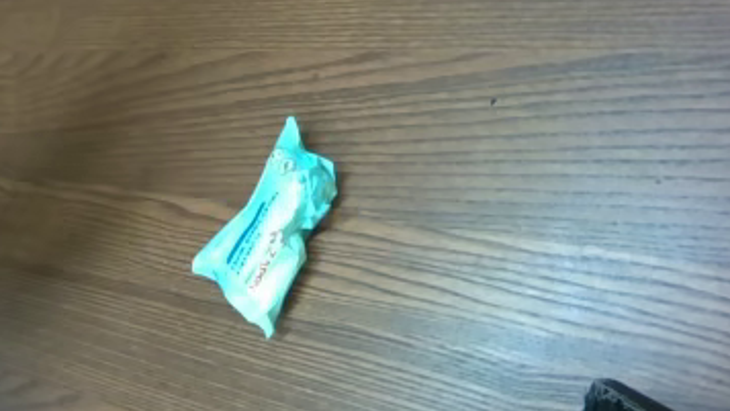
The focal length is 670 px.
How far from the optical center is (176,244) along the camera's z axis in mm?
495

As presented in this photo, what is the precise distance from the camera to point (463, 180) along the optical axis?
442 millimetres

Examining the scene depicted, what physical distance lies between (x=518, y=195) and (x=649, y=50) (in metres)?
0.12

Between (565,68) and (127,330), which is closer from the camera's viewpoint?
(565,68)

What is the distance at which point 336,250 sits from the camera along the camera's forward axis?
458 millimetres

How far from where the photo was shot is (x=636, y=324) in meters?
0.40

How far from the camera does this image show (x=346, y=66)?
0.48m

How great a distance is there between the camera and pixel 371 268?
0.45m

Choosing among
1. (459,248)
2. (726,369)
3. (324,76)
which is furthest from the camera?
(324,76)

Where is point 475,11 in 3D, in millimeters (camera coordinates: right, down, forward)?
(73, -133, 464)

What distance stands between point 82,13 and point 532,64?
401 millimetres

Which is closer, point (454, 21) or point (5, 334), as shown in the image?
point (454, 21)

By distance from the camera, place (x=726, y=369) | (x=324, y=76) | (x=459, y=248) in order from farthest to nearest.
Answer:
1. (x=324, y=76)
2. (x=459, y=248)
3. (x=726, y=369)

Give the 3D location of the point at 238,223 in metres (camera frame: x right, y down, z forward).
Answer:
(-0.087, 0.012, 0.445)

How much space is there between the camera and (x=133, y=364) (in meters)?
0.48

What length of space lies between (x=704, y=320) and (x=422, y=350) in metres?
0.15

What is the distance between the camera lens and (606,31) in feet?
1.43

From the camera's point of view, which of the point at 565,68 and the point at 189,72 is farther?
the point at 189,72

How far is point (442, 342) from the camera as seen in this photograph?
16.77 inches

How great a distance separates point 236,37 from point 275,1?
0.04 meters

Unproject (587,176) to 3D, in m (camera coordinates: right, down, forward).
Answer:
(0.130, -0.018, 0.422)

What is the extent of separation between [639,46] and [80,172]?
427mm

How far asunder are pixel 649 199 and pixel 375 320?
176 mm
